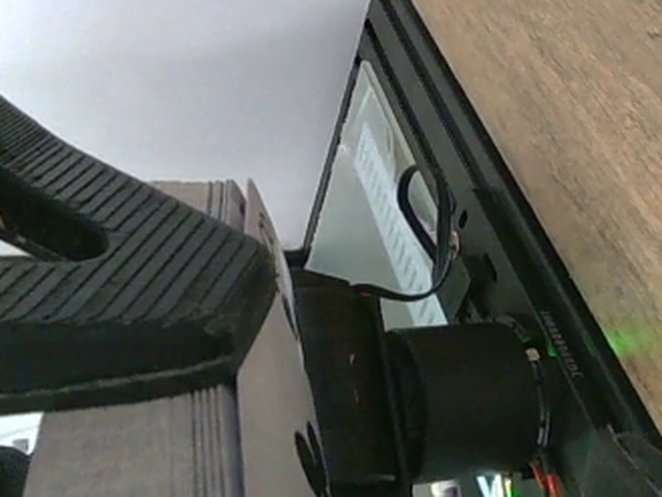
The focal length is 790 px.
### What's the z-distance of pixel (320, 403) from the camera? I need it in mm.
268 mm

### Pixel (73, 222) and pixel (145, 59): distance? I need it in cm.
48.2 cm

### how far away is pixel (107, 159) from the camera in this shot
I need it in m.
0.592 m

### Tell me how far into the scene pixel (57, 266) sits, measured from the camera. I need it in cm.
7.1 cm

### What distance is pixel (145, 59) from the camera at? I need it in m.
0.533 m

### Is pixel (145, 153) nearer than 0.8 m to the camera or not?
yes

